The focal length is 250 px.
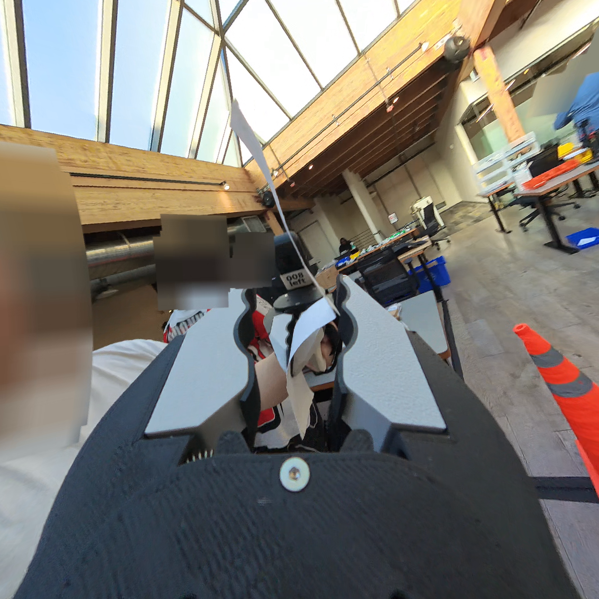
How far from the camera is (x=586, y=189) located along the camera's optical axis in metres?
4.24

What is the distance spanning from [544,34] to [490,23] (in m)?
2.32

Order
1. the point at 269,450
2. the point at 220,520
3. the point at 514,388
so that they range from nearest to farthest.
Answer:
1. the point at 220,520
2. the point at 269,450
3. the point at 514,388

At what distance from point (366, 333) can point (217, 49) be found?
19.028 ft

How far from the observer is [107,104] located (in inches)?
127.58

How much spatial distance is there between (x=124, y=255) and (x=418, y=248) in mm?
3816

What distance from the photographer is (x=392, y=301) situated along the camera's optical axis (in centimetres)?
298.4

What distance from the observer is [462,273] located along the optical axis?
3673mm

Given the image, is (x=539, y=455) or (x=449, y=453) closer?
(x=449, y=453)

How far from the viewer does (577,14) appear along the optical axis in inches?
173.80

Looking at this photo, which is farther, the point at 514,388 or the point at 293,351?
the point at 514,388

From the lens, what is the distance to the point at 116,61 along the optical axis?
3.17 m

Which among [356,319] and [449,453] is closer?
[449,453]

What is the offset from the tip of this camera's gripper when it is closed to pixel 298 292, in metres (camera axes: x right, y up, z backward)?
(0.001, -0.004, -0.183)

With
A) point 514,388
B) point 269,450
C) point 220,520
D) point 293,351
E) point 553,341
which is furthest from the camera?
point 553,341

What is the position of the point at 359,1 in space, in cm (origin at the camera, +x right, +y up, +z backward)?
(97.7, 484.3, -408.7)

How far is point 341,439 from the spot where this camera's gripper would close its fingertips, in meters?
0.57

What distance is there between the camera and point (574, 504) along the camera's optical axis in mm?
980

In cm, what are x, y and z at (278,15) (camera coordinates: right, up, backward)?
(-33.6, 447.0, -395.1)

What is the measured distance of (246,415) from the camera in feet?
0.24

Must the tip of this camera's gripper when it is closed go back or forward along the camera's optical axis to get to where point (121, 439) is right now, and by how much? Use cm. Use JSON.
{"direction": "back", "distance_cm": 9.3}

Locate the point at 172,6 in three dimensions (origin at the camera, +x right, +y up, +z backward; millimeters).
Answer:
(-1658, 3827, -3277)

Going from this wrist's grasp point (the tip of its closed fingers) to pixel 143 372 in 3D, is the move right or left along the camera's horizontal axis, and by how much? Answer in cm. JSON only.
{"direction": "left", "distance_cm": 4.5}

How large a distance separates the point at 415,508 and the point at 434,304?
60.82 inches

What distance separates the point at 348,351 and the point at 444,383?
29mm

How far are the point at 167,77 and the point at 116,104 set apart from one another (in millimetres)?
845

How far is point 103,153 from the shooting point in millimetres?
3305
